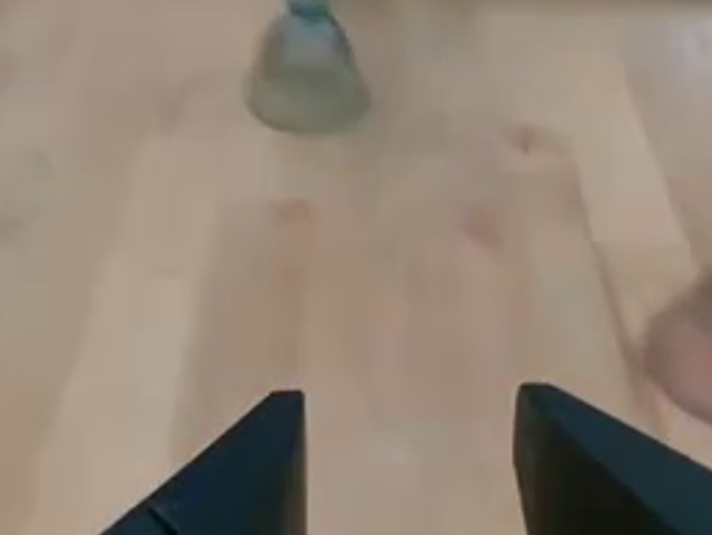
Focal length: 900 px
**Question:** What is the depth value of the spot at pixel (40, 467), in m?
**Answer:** 0.333

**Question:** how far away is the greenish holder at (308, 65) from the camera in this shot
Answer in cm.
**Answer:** 49.5

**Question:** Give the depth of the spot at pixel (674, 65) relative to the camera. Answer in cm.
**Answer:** 58.3

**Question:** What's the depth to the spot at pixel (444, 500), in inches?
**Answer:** 13.2

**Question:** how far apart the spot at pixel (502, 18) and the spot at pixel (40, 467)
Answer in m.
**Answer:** 0.431

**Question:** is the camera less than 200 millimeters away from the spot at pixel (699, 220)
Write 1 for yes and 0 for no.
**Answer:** 0

